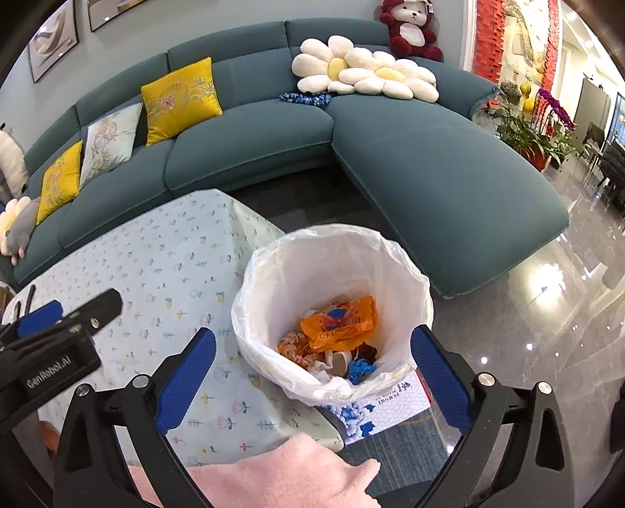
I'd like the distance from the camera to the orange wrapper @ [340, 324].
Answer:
approximately 0.448 meters
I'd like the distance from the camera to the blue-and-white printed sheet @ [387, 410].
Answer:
approximately 0.420 meters
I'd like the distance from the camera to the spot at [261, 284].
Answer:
approximately 0.333 meters
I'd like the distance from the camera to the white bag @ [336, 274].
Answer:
approximately 0.435 meters
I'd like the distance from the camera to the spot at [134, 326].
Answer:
approximately 0.314 meters
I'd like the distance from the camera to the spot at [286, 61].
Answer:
approximately 1.018 meters
